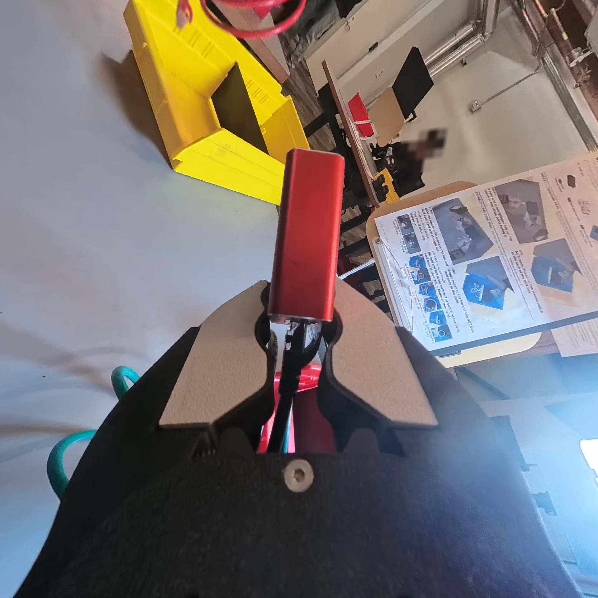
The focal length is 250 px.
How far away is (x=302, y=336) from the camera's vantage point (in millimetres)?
97

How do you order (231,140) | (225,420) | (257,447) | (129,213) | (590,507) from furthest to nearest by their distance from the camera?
1. (590,507)
2. (231,140)
3. (129,213)
4. (257,447)
5. (225,420)

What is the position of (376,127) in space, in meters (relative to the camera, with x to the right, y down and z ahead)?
(0.594, -1.321, 1.933)

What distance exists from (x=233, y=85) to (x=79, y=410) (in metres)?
0.50

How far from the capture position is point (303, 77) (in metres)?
4.28

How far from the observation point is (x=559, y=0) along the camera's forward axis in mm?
2787

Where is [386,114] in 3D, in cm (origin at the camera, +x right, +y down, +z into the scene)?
(64.7, -136.3, 185.0)

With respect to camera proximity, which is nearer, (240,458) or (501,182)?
(240,458)

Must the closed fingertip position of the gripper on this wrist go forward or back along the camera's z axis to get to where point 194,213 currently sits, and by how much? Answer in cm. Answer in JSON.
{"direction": "forward", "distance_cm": 20.1}

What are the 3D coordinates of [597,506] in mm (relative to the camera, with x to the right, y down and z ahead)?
(516, 359, 434)

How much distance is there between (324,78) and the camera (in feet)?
15.28

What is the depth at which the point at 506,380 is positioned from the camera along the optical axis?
2.68 metres

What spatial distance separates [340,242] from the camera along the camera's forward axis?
3141 mm

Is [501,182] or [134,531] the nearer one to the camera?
[134,531]

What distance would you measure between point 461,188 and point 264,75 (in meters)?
0.43

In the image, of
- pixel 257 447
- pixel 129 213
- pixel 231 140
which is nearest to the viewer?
pixel 257 447

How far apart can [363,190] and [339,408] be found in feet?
6.46

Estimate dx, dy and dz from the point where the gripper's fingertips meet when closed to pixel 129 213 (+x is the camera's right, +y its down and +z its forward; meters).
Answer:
(-0.182, -0.083, 0.125)

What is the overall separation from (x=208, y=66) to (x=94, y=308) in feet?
1.39

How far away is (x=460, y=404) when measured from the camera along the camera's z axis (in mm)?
67

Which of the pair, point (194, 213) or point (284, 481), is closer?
point (284, 481)

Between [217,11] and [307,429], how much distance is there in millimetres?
914

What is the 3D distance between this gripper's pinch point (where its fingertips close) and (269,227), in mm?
379

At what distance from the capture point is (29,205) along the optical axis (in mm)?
203

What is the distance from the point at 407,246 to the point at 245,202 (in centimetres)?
32.3

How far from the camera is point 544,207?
471mm

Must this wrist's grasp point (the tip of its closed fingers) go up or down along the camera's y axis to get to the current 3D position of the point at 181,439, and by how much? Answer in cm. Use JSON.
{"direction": "down", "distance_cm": 4.2}
